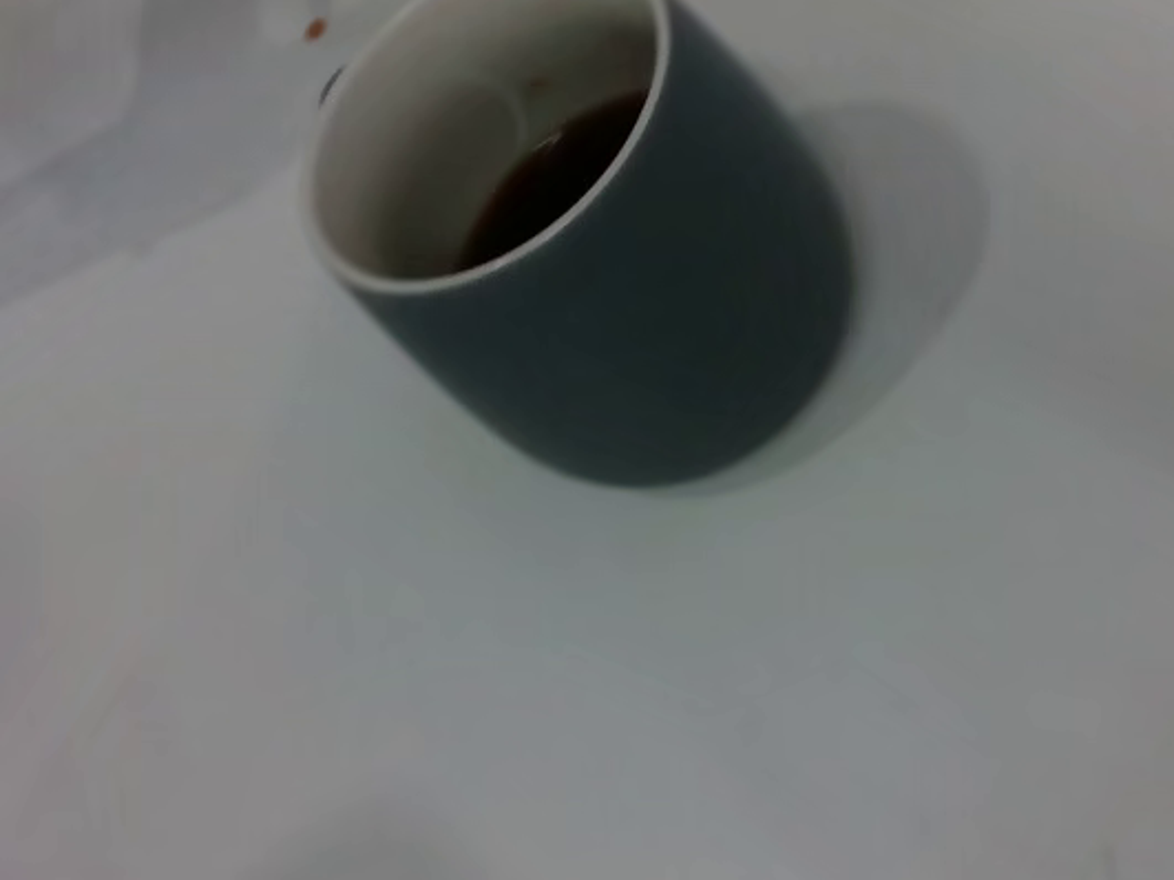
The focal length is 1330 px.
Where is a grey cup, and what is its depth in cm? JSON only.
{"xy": [595, 244], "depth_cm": 22.8}
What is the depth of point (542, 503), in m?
0.311
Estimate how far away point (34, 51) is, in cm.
50.7
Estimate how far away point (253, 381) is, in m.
0.374
